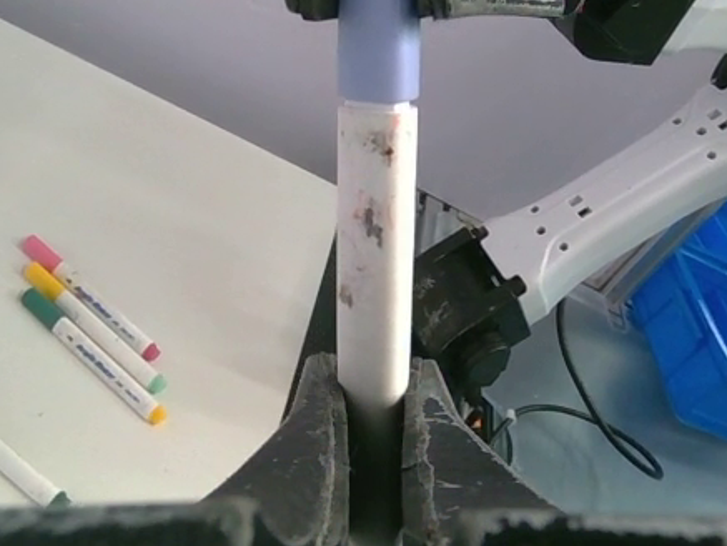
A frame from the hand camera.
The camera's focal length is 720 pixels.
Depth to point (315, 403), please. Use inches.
about 4.3 inches

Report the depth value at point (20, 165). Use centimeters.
about 55.5 centimeters

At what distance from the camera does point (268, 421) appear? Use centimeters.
about 49.3 centimeters

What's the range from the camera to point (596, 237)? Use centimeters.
about 45.2 centimeters

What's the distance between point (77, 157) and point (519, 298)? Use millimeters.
about 377 millimeters

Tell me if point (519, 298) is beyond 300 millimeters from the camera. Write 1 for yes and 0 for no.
1

